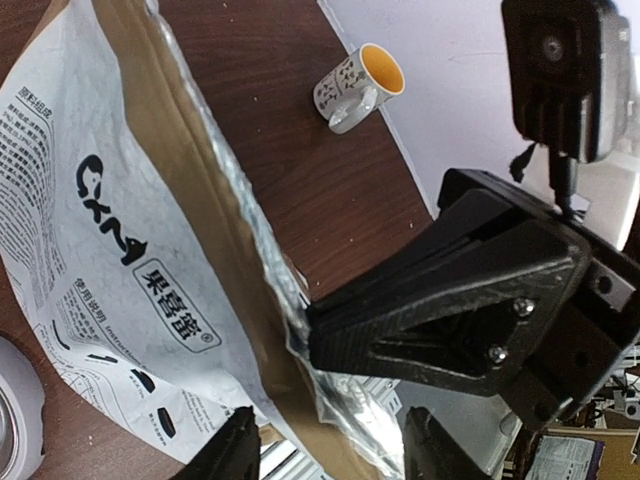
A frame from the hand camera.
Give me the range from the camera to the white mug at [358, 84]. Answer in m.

0.417

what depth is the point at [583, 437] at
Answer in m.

0.979

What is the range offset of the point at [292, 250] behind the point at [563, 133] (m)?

0.351

